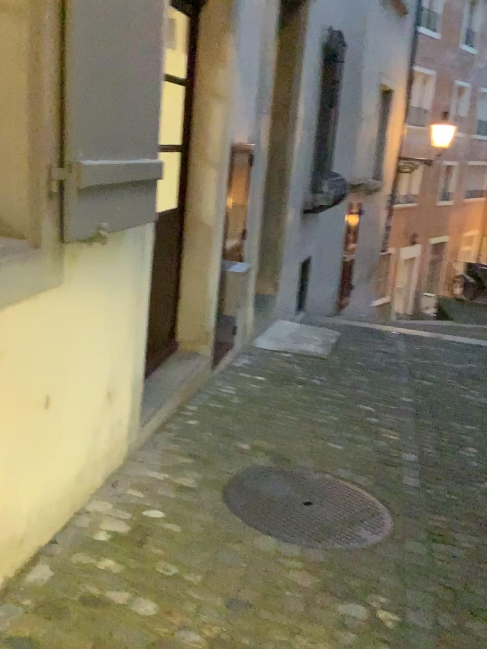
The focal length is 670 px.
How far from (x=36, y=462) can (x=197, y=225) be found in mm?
2188

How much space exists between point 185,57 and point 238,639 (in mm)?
3144

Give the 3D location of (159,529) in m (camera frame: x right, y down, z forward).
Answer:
(-0.30, 0.74, 2.47)

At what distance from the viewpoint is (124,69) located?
2047 mm

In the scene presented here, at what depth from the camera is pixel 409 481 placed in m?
3.23

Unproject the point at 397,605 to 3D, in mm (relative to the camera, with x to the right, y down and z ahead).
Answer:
(495, 902, 2209)

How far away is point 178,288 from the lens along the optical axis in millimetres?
4158

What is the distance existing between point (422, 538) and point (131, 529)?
1.14m

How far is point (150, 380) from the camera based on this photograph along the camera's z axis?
3.80m

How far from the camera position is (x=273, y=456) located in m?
3.29

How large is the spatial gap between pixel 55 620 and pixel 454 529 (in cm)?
165

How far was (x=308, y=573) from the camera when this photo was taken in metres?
2.32

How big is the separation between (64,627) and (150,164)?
140 centimetres

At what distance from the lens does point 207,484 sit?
2.91 metres

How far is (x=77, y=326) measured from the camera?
7.43 feet

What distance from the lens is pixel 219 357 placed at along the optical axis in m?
4.33

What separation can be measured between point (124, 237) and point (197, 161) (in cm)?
145

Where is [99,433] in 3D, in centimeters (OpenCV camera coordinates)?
(-55, 41, 257)

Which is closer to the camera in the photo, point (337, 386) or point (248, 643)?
point (248, 643)
